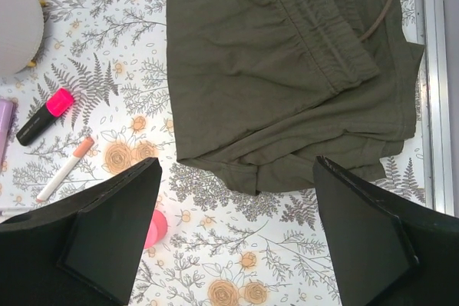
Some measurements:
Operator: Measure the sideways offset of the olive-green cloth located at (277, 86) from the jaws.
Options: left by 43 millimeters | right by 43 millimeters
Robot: right by 43 millimeters
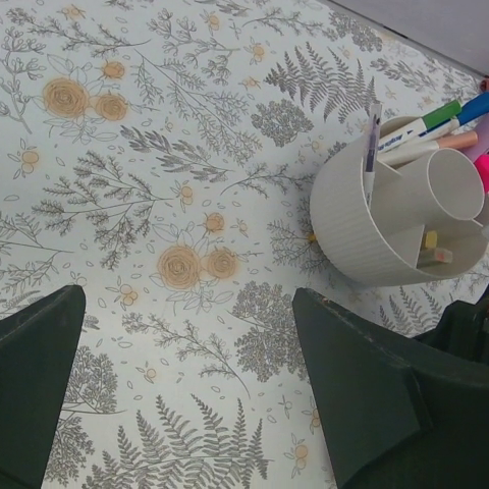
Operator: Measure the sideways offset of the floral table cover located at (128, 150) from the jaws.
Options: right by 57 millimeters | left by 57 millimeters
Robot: left by 57 millimeters
